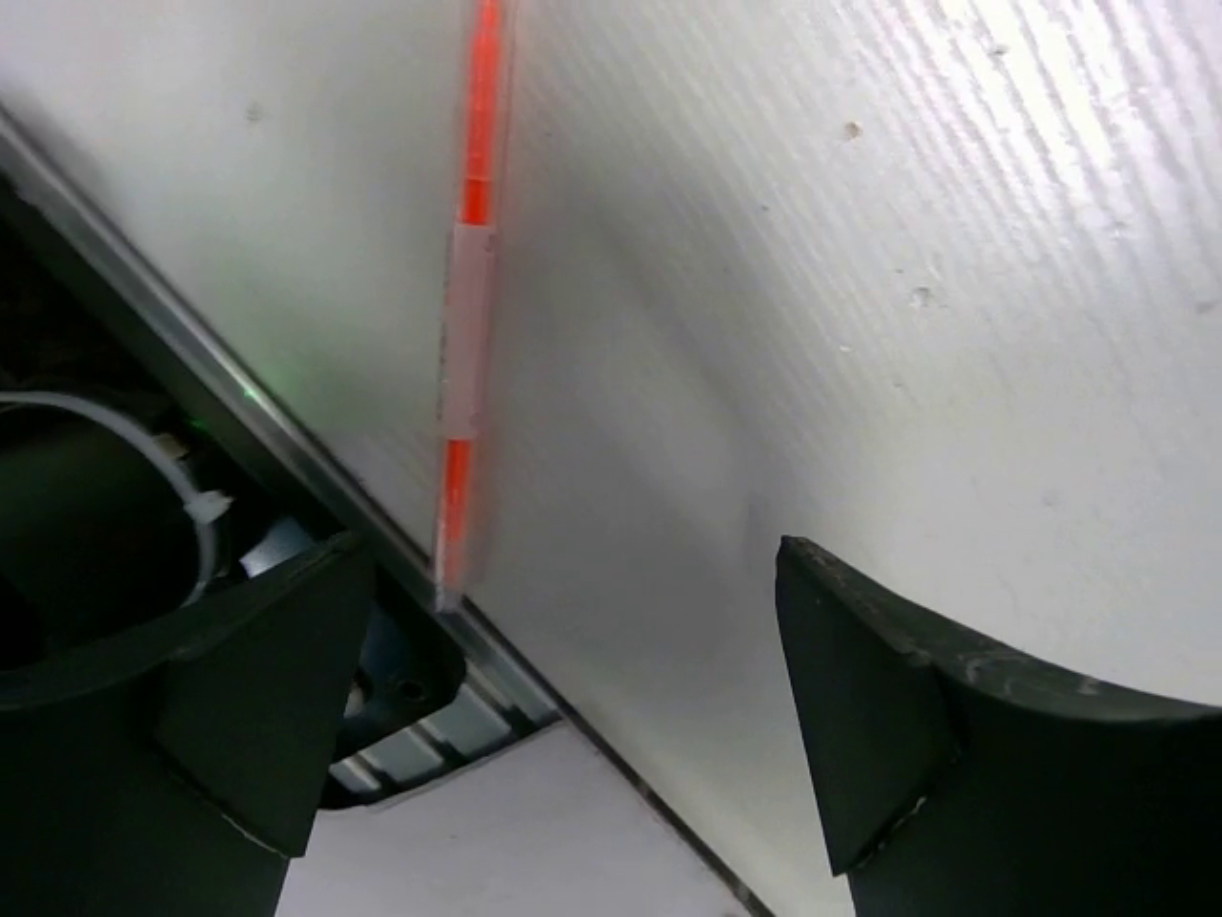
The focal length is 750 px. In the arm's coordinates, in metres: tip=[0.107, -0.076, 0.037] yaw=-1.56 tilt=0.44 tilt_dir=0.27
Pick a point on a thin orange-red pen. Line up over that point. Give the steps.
Thin orange-red pen: at (468, 308)
Going straight down, the gripper lands at: (591, 477)
Gap right in the image ≈ -0.028 m
Gap up in the image ≈ 0.039 m
Image right, in the arm's axes = (cos(yaw), sin(yaw)) = (cos(-1.56), sin(-1.56)) = (0.011, -1.000)
Image up, in the arm's axes = (-sin(yaw), cos(yaw)) = (1.000, 0.011)
Move = gap right · image right + gap up · image up = -0.028 · (0.011, -1.000) + 0.039 · (1.000, 0.011) = (0.039, 0.028) m
New position = tip + move = (0.107, -0.076) + (0.039, 0.028) = (0.146, -0.048) m
Length of the move = √(0.039² + 0.028²) = 0.048 m
Lined up before moving (within 0.02 m)? 0.048 ≥ 0.02, so no
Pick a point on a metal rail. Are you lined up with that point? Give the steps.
Metal rail: at (251, 409)
Going straight down, the gripper lands at: (591, 477)
Gap right in the image ≈ -0.087 m
Gap up in the image ≈ 0.011 m
Image right, in the arm's axes = (cos(yaw), sin(yaw)) = (cos(-1.56), sin(-1.56)) = (0.011, -1.000)
Image up, in the arm's axes = (-sin(yaw), cos(yaw)) = (1.000, 0.011)
Move = gap right · image right + gap up · image up = -0.087 · (0.011, -1.000) + 0.011 · (1.000, 0.011) = (0.010, 0.087) m
New position = tip + move = (0.107, -0.076) + (0.010, 0.087) = (0.117, 0.011) m
Length of the move = √(0.010² + 0.087²) = 0.088 m
Lined up (within 0.02 m)? 0.088 ≥ 0.02, so no
